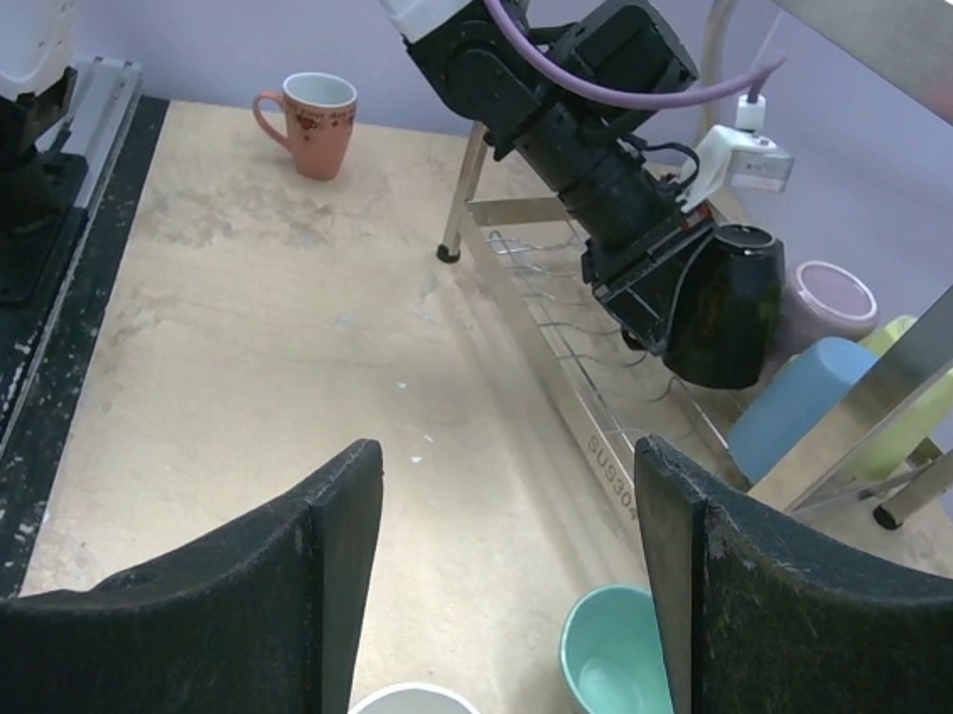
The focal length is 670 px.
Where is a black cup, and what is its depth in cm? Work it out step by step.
Position in the image: (731, 291)
Endpoints: (707, 387), (748, 227)
Span in pixels = sqrt((748 - 707)**2 + (387 - 227)**2) = 165 px
Physical span ~ 12.3 cm
Depth = focal length * physical span / span in pixels = 670 * 12.3 / 165 = 49.9 cm
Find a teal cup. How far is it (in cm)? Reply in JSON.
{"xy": [611, 645], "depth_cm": 40.6}
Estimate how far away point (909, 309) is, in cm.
65.0
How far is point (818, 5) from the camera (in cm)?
26.7
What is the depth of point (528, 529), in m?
0.47
